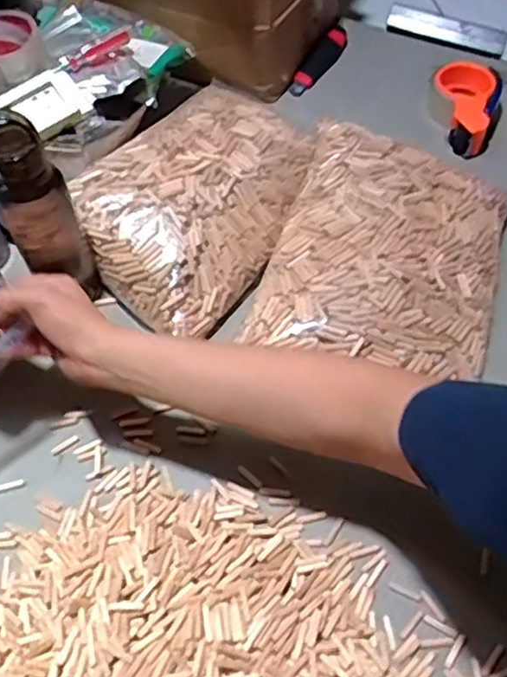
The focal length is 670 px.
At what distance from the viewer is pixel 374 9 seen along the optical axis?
4.389 ft

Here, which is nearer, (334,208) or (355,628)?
(355,628)

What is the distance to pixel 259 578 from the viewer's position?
592 mm

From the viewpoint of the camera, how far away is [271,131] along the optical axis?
31.73 inches

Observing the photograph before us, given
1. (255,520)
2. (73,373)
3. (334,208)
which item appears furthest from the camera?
(334,208)

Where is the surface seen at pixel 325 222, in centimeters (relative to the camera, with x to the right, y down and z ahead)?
(7.9, -12.7, 72.4)

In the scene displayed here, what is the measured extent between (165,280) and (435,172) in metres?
0.34

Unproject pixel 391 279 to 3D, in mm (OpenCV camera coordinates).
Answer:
(146, -63, 699)

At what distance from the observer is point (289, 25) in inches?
38.62

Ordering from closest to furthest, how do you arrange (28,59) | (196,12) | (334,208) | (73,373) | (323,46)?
(73,373)
(334,208)
(28,59)
(196,12)
(323,46)

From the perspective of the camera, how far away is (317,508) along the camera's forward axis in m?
0.65

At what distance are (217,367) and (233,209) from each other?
0.968 feet

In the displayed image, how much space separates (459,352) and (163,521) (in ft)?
1.13

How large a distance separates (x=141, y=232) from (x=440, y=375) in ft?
1.16

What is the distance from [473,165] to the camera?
91.6 centimetres

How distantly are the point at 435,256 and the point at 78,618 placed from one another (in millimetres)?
493

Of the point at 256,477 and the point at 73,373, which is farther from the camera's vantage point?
the point at 256,477

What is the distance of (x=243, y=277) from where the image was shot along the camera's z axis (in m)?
0.76

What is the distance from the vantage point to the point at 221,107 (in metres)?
0.84

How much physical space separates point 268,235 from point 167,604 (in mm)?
409

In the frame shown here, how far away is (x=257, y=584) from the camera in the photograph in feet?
1.93

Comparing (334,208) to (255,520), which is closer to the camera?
(255,520)

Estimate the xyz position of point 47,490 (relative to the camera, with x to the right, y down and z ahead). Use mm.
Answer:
(-201, 147, 658)
